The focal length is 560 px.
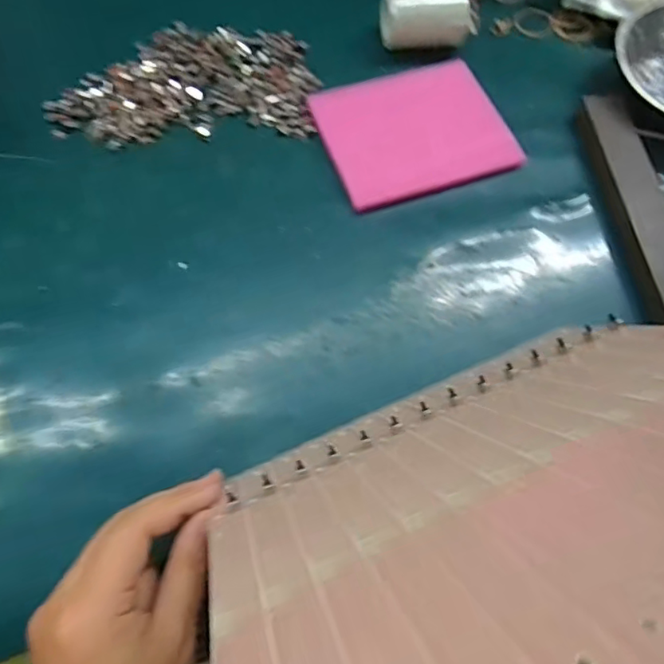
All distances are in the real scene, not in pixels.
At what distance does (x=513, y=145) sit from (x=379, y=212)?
12.1cm

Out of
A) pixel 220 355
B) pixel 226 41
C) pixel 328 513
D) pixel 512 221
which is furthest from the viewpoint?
pixel 226 41

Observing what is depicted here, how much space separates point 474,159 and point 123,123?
0.872ft

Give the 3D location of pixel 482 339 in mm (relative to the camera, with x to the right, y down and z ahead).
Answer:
(99, 4, 369)

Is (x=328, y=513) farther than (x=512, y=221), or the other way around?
(x=512, y=221)

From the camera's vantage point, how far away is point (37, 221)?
0.391m

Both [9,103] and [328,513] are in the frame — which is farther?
[9,103]

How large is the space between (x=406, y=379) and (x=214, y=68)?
0.294 metres

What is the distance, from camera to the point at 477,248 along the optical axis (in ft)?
1.290

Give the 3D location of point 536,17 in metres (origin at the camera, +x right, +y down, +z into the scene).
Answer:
(0.185, -0.284, 0.487)

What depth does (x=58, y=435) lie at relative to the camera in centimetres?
33.5

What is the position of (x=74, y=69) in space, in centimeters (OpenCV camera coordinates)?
(-21.2, -21.6, 45.2)

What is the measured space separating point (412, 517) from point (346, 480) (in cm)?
5.6

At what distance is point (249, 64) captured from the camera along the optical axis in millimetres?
445

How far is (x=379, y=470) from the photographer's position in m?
0.245

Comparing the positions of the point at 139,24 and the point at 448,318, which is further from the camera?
the point at 139,24

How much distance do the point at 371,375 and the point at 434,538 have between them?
184 millimetres

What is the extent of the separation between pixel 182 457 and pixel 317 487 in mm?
114

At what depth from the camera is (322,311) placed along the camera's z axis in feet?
1.224

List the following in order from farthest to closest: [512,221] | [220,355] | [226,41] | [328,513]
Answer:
[226,41] → [512,221] → [220,355] → [328,513]

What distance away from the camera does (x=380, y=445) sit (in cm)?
27.6

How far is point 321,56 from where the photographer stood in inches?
17.98

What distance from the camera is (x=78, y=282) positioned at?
377 millimetres
